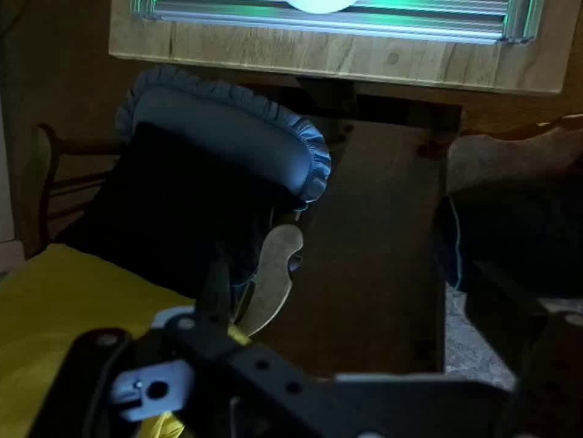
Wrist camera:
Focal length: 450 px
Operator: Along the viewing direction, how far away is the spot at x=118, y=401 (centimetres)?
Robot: It's roughly 9.1 cm from the lens.
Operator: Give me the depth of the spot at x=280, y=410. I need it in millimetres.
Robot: The camera is 79 mm from the spot at x=280, y=410.
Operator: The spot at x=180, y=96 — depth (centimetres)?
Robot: About 93.8 cm from the camera.
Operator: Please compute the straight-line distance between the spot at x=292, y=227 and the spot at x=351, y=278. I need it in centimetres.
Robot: I get 76.9 cm.
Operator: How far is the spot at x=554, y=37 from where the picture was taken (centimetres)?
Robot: Around 56.6 cm.
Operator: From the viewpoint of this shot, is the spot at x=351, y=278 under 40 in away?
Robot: No.
